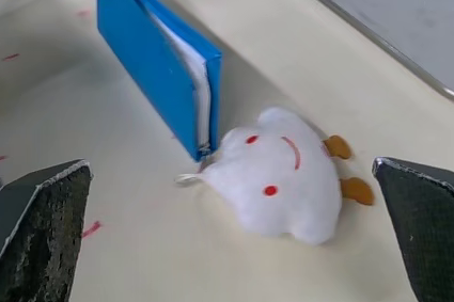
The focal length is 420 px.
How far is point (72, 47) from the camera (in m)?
0.373
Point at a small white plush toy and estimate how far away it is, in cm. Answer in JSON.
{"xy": [274, 171], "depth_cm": 23.7}
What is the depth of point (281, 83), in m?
0.321
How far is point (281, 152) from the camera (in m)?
0.241
